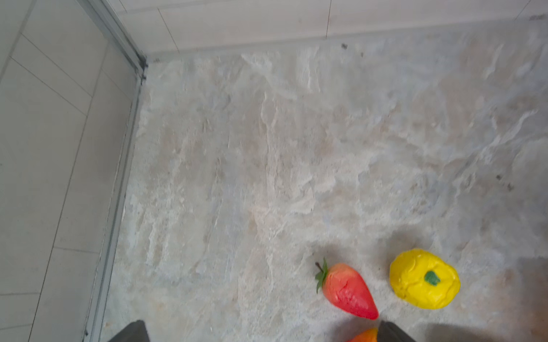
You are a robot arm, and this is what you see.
Camera distance of the bumpy yellow citrus at (x=424, y=279)?
[1] 27 centimeters
[2] 17 centimeters
=> [1]
What is the Euclidean distance between the marble tabletop at (x=264, y=152) and the strawberry at (x=348, y=290)?
[1] 41 centimeters
[2] 76 centimeters
[3] 12 centimeters
[4] 22 centimeters
=> [4]
distance from camera to the marble tabletop at (x=264, y=152)?
[1] 39 centimeters
[2] 22 centimeters
=> [1]
The strawberry at (x=348, y=290) vs pixel (x=545, y=2), which is nearer the lens?
[1] pixel (x=545, y=2)
[2] the strawberry at (x=348, y=290)
=> [2]
Camera-to-pixel (x=50, y=207) range?
[1] 33 centimeters
[2] 68 centimeters
[3] 139 centimeters
[4] 16 centimeters
=> [1]
Let me know the depth of pixel (x=206, y=248).
[1] 35 centimeters
[2] 67 centimeters
=> [1]
Estimate the distance between the camera and pixel (x=482, y=340).
[1] 12 centimeters
[2] 18 centimeters
[3] 8 centimeters
[4] 29 centimeters
=> [4]
